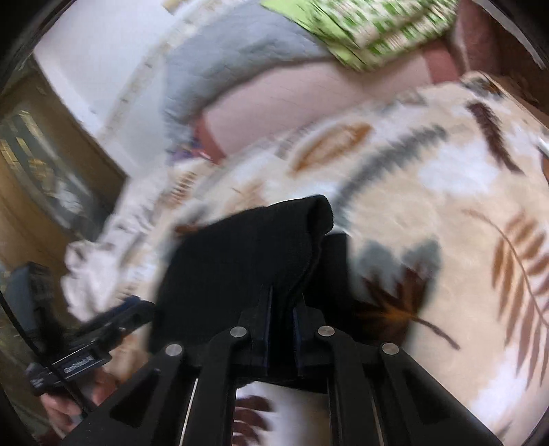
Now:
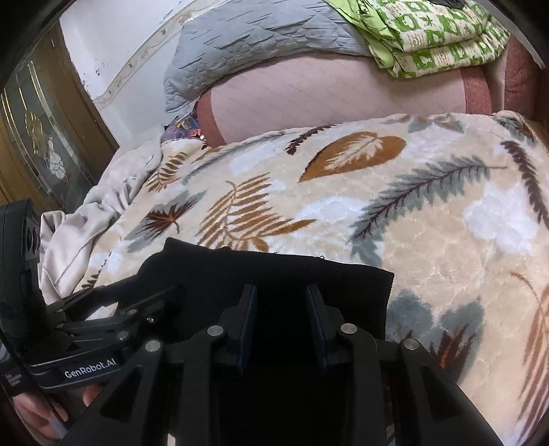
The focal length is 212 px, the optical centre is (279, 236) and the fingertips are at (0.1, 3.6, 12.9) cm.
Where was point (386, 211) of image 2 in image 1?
[356, 187]
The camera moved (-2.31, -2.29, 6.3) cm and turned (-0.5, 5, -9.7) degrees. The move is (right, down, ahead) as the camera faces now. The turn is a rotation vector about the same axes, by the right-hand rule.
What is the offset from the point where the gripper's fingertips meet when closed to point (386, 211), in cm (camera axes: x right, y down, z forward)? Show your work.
Same point in image 1: (356, 187)
Lens distortion: too large to triangulate
Depth by eye ≈ 18.2 cm
Right of the camera ≈ 10.1 cm
Down from the camera ≈ -2.3 cm
From the fingertips = (right, down, depth) − fingertips = (10.1, -2.3, 18.2) − (0.1, 3.6, 12.9) = (10.0, -5.9, 5.3) cm
Between the fingers? no
